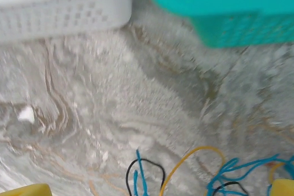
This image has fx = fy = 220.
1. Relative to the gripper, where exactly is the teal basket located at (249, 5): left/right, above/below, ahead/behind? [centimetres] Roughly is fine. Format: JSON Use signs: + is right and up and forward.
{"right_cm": 5, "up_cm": 7, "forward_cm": 6}
